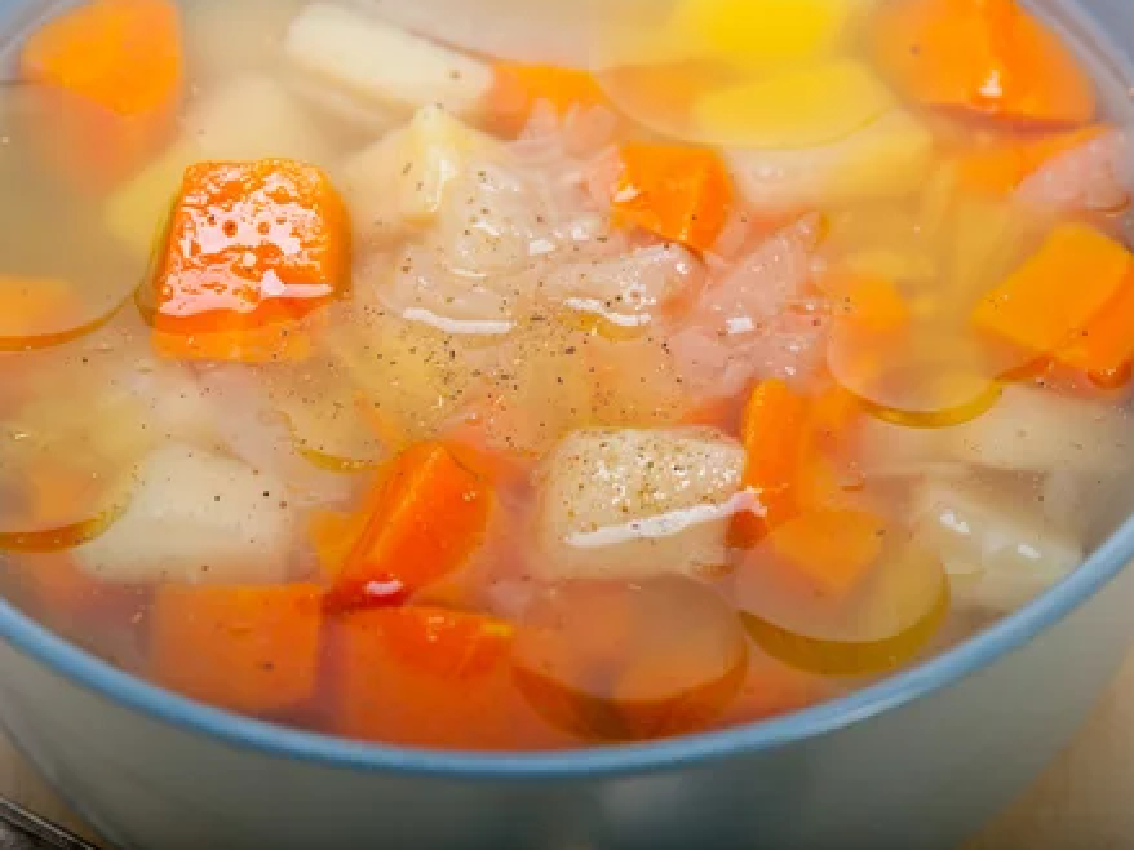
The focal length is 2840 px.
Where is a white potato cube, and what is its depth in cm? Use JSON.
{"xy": [218, 140], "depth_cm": 27.3}
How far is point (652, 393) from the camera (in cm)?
25.5
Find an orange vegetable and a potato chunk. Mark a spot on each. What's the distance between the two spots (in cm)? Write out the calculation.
Orange vegetable: at (432, 680), depth ≈ 23.0 cm
Potato chunk: at (195, 523), depth ≈ 24.1 cm
Gap across the image ≈ 2.5 cm
Depth gap = 24.1 − 23.0 = 1.1 cm
Total distance = √(gap across the image² + depth gap²) = √(2.5² + 1.1²) = 2.7 cm
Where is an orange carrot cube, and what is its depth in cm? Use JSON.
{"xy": [980, 55], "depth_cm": 28.2}
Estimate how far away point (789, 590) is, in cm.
23.9
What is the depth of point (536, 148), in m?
0.28
